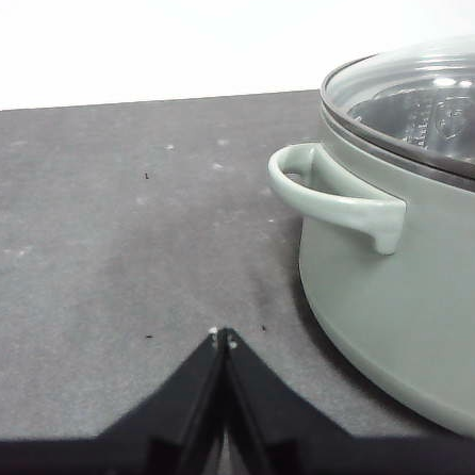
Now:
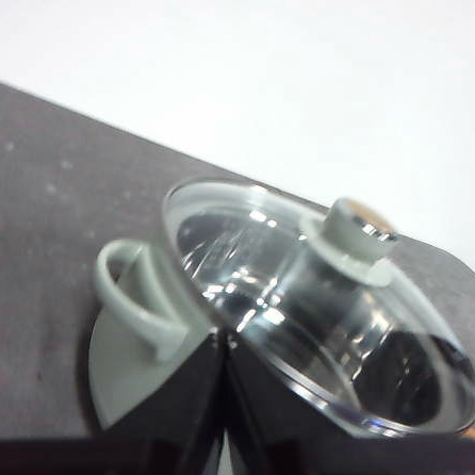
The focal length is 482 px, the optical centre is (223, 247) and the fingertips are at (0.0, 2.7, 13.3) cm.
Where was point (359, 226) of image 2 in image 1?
out of view
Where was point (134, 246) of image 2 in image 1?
[306, 148]
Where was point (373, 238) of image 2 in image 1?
out of view
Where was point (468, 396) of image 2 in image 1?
out of view
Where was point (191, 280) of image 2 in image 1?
[386, 141]
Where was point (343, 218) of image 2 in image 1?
out of view
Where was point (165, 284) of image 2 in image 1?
[356, 165]
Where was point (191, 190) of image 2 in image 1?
[347, 73]
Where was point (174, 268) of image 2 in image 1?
[359, 141]
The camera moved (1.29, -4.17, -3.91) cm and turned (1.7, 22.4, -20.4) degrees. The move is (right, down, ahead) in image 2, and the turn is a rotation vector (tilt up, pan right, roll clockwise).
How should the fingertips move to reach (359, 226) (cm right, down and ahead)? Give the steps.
Same point in image 1: out of view, so can't triangulate
Estimated depth ≈ 28.8 cm
Right of the camera = (x − centre x) × depth ÷ focal length = (359 − 223) × 28.8 ÷ 482 = 8.1 cm
Down from the camera = (y − centre y) × depth ÷ focal length = (226 − 247) × 28.8 ÷ 482 = -1.3 cm
Offset = (right, down, depth) − fingertips = (8.1, -1.3, 28.8) − (0.0, 2.7, 13.3) = (8.1, -4.0, 15.5) cm
Between the fingers? no
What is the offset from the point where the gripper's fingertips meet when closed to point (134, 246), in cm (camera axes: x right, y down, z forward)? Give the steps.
Same point in image 1: (306, 148)
Lens distortion: small
Corrected for the turn = (306, 148) rotated by (-1.7, -22.4, 20.4) degrees = (146, 164)
Disparity in y = 164 − 246 = -82 px
Pixels from centre = 164 − 247 = -83 px
Depth = (focal length × move down − pixels from centre × move ahead) ÷ disparity = (482 × (-4.17) − (-83) × (-3.91)) ÷ (-82) = (-2009.94 − 324.53) ÷ (-82) = -2334.47 ÷ (-82) = 28.5 cm
Right of the camera = (x − centre x) × depth ÷ focal length = (134 − 223) × 28.5 ÷ 482 = -5.3 cm
Down from the camera = (y − centre y) × depth ÷ focal length = (246 − 247) × 28.5 ÷ 482 = -0.1 cm
Offset = (right, down, depth) − fingertips = (-5.3, -0.1, 28.5) − (0.0, 2.7, 13.3) = (-5.3, -2.8, 15.2) cm
Between the fingers? no
